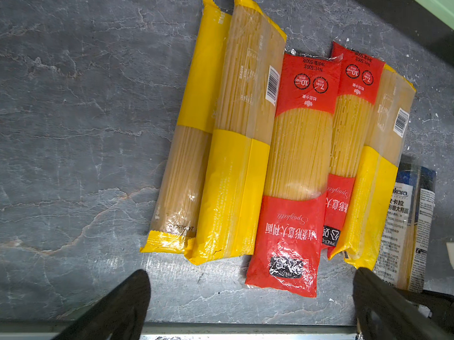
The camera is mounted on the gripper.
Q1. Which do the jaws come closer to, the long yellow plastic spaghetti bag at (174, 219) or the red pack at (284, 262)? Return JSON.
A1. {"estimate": "long yellow plastic spaghetti bag"}

